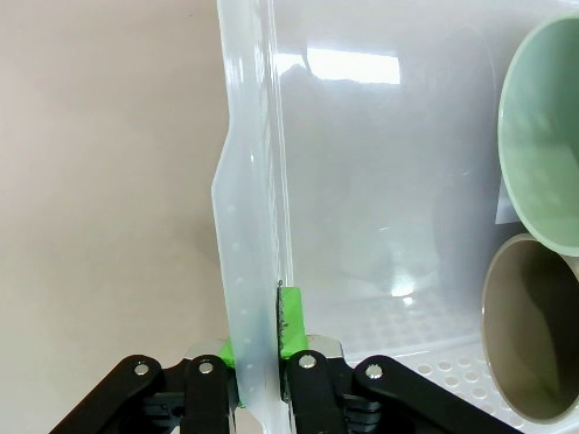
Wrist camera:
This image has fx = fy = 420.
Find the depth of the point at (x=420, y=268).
22.6 centimeters
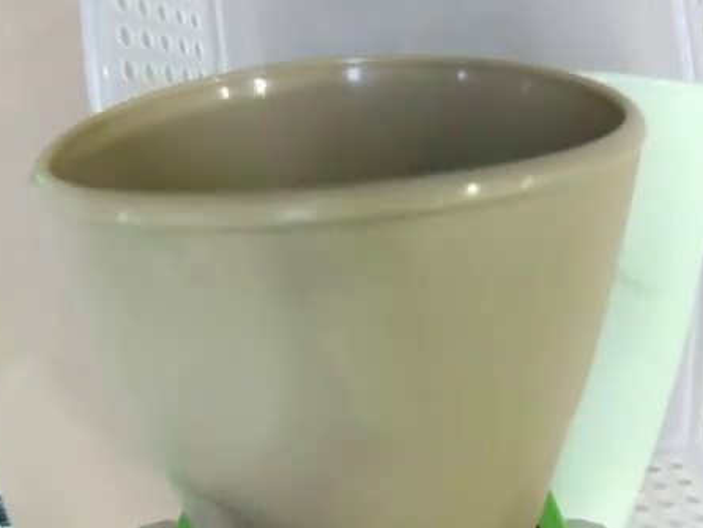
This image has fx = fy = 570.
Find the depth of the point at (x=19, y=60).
25.3 centimeters
